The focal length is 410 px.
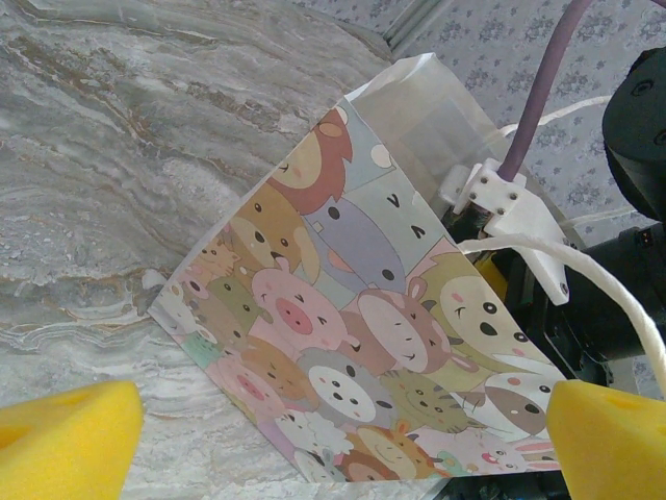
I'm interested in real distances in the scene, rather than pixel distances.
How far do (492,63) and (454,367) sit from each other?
742mm

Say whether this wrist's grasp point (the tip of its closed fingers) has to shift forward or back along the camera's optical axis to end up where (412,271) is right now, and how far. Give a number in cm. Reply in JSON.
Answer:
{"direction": "forward", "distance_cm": 8.2}

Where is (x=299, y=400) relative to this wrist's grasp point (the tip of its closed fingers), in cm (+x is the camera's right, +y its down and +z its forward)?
(-2.8, 7.0, 19.2)

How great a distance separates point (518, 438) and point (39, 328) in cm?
31.5

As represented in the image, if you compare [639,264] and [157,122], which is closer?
[639,264]

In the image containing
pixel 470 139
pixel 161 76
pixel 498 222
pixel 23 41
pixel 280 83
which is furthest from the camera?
pixel 280 83

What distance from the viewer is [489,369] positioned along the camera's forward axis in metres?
0.182

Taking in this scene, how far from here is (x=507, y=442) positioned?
202 mm

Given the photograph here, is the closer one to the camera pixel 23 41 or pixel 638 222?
pixel 23 41

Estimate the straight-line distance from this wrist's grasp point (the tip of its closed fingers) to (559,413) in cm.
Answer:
4.7

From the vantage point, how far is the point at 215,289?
0.866 feet

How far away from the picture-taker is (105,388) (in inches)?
3.31

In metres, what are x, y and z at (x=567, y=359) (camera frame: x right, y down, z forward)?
(0.105, 0.050, 0.185)

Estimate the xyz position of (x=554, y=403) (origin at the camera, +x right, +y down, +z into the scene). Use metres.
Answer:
(0.049, 0.034, 0.091)

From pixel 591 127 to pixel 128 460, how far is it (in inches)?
30.86

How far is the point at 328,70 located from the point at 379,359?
1.836 feet

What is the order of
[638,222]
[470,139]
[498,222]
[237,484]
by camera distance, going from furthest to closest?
[638,222] → [237,484] → [470,139] → [498,222]

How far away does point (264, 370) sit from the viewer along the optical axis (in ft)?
0.946

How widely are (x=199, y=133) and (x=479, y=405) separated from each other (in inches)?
15.20

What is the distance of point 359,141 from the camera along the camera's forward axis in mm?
155

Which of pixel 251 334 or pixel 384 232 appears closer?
pixel 384 232

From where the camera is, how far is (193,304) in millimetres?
291

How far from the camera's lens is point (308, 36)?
0.659 m

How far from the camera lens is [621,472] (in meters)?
0.070

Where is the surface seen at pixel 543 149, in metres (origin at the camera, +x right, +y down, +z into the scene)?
(0.367, -0.181, 0.724)

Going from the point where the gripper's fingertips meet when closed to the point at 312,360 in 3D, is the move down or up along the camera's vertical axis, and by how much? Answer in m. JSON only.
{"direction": "down", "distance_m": 0.032}

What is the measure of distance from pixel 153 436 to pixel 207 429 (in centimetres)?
4.2
